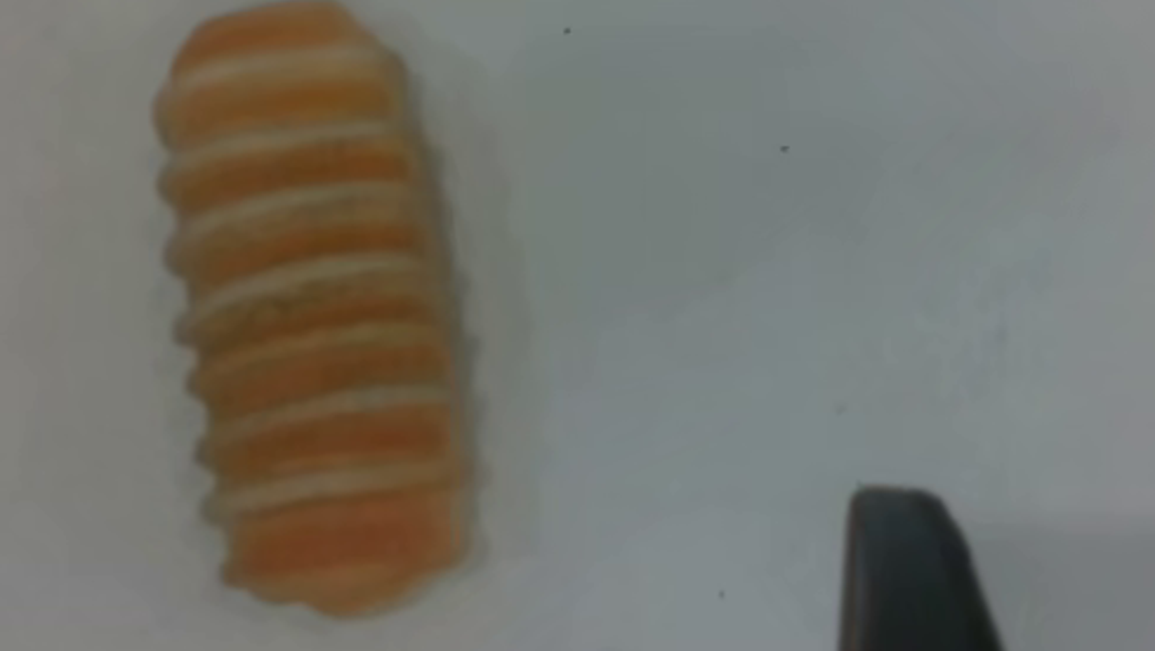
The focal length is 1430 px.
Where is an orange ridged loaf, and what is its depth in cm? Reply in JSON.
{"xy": [295, 178], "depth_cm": 32.8}
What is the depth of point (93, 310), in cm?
37.1
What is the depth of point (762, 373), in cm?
34.0
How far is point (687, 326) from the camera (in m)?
0.35
